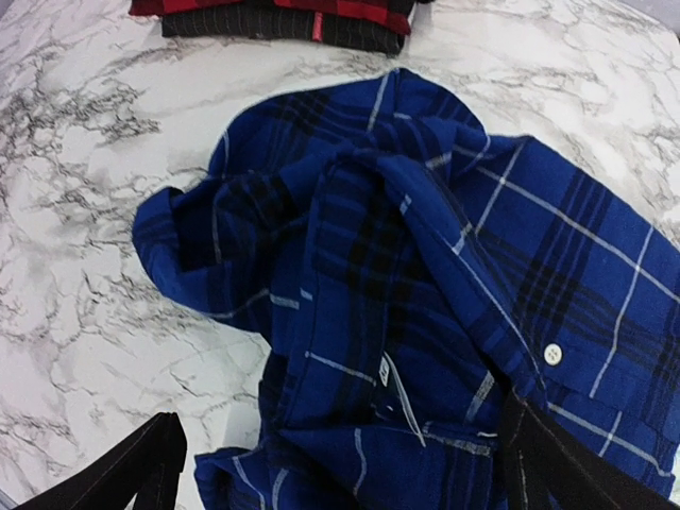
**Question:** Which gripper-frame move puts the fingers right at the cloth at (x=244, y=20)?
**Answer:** left by 7.4 centimeters, then up by 15.0 centimeters, then forward by 26.5 centimeters

